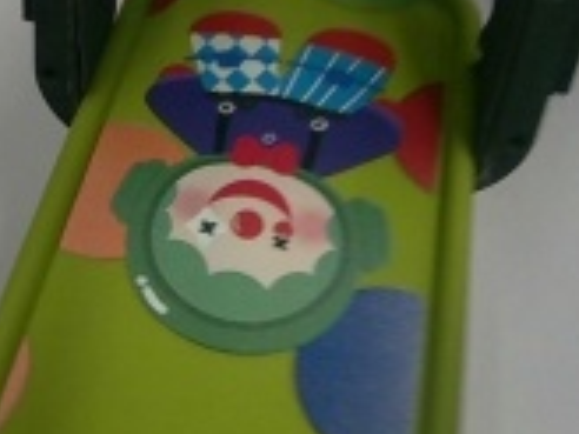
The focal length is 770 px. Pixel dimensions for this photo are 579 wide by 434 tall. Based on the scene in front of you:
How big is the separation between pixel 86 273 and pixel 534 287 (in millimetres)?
148

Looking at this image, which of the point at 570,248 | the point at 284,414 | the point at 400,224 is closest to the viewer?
the point at 284,414

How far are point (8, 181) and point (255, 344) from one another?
0.134m

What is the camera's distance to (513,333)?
0.726ft

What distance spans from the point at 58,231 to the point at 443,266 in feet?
0.214

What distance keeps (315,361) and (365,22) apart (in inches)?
2.91

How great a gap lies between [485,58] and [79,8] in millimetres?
74

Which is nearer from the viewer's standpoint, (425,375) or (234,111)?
(425,375)

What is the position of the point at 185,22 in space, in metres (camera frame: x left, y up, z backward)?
(0.021, 0.039, -0.155)

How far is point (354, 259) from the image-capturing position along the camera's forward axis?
13.0 cm

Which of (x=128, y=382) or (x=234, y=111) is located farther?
(x=234, y=111)

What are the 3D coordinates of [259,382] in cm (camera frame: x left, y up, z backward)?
(0.5, -2.5, -11.6)

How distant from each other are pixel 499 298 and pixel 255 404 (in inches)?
5.08

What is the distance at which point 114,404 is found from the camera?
11.2 cm

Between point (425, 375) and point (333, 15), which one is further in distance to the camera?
point (333, 15)

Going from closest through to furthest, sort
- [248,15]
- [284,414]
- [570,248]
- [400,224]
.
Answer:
[284,414], [400,224], [248,15], [570,248]

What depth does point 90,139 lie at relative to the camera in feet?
0.456

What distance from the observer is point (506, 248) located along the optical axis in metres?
0.235

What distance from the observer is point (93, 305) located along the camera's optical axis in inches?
4.74

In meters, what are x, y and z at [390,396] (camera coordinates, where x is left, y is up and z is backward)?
(-0.015, -0.027, -0.118)

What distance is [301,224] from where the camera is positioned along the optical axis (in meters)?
0.132

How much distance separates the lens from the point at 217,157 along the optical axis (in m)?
0.138

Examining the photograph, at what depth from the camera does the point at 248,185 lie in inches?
5.33
